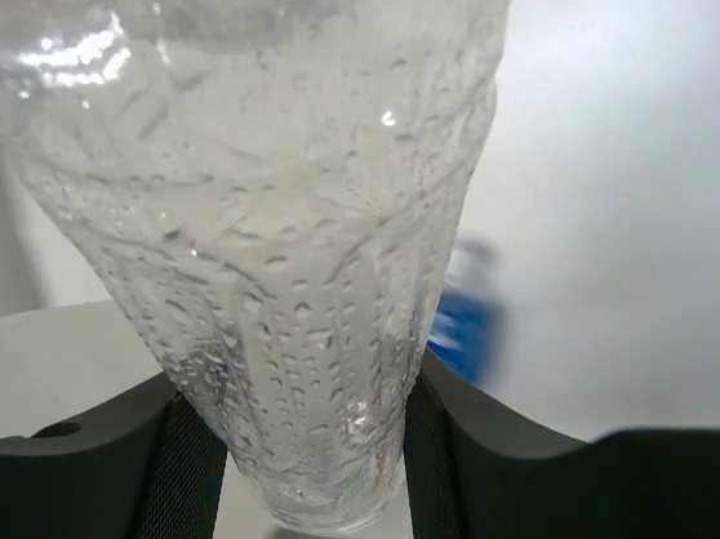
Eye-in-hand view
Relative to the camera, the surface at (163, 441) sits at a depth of 8.3 centimeters.
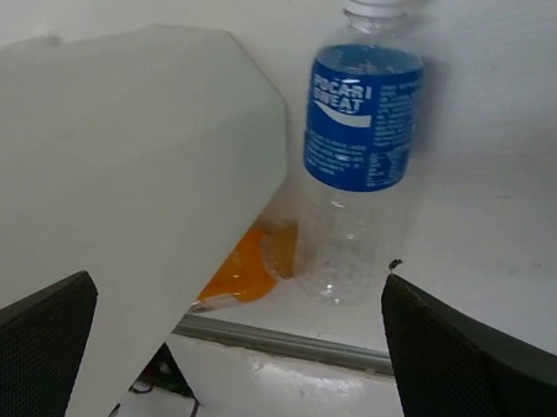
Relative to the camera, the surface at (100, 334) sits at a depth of 21.2 centimeters.
